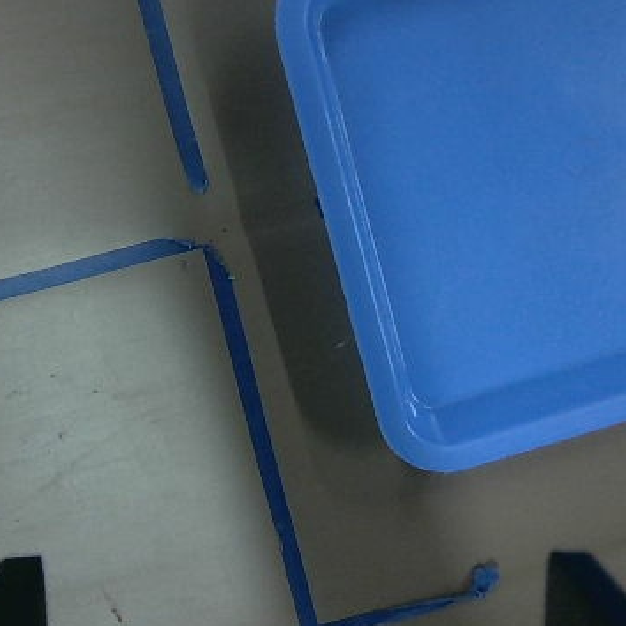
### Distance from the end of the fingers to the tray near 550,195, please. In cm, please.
31.4

